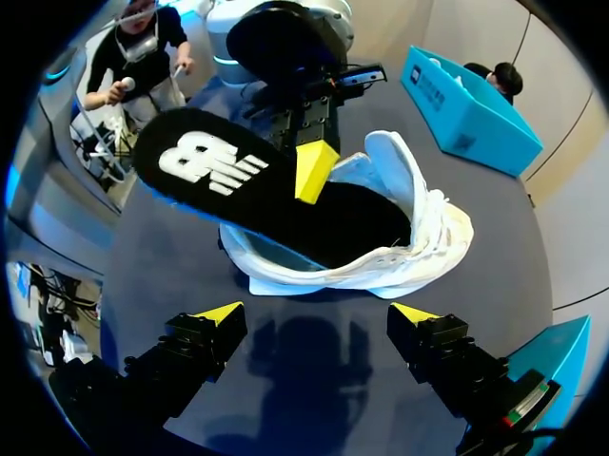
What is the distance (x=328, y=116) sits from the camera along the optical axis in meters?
0.120

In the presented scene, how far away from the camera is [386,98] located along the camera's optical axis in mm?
401

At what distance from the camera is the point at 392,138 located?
10.3 centimetres

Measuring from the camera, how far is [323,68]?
11.6 centimetres

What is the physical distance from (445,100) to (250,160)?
417 mm

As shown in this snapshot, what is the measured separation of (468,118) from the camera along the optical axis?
0.235 meters

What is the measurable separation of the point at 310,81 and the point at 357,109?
11.82 inches

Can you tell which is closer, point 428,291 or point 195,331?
point 195,331

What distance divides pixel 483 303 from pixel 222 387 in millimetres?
377

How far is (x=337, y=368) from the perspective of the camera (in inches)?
7.32

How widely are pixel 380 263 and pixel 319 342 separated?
0.120 m

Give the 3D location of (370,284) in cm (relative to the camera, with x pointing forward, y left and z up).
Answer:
(17.7, -4.9, -4.7)

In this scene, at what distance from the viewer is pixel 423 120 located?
37.1 cm

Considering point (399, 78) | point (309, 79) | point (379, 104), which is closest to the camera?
point (309, 79)

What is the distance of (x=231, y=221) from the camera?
8.8cm

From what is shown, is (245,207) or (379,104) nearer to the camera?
(245,207)

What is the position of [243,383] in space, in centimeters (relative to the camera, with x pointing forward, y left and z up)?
(17.3, 8.6, -17.4)

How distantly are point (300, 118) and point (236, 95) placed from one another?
0.418 meters

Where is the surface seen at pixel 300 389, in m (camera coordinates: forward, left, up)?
(0.175, 0.019, -0.174)

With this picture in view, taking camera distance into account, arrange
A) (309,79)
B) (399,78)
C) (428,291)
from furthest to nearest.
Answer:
(399,78)
(428,291)
(309,79)

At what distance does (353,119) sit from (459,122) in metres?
0.211

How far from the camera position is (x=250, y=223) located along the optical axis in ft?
0.319

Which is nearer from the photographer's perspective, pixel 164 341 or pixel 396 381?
pixel 164 341
